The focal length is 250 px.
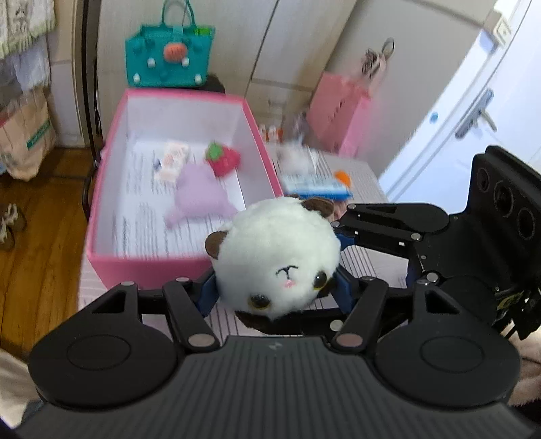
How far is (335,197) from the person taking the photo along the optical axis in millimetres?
401

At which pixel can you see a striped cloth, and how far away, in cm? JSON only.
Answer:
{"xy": [372, 263], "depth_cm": 41.8}

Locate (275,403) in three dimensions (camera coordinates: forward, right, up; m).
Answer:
(0.037, 0.000, -0.037)

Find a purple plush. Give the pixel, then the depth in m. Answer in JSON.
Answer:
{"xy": [200, 196], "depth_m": 0.335}

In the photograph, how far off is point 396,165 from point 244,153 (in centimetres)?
59.3

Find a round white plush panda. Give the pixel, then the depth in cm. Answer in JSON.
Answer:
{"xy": [277, 257], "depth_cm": 10.7}

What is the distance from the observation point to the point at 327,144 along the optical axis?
96.9cm

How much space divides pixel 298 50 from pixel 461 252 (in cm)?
113.9

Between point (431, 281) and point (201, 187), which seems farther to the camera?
point (201, 187)

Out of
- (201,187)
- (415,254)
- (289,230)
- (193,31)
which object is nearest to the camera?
(289,230)

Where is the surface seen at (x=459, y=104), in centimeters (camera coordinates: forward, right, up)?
(56.9, 57.0, 32.3)

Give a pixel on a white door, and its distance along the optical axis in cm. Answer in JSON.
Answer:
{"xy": [473, 118], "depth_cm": 59.8}

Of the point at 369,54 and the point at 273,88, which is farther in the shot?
the point at 273,88

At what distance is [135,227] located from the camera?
30.5 centimetres

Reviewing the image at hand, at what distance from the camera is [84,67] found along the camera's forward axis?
555 mm

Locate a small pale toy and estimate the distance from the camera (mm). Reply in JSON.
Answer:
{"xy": [172, 162], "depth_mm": 371}

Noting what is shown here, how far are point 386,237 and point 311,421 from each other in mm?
149

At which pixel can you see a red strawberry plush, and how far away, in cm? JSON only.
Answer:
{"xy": [223, 159], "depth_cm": 39.8}

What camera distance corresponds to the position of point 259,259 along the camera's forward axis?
107mm

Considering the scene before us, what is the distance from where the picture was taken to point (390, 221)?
0.584 feet

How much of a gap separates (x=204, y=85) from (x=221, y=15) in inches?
12.27

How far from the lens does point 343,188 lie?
1.320 feet

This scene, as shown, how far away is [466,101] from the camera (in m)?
0.558
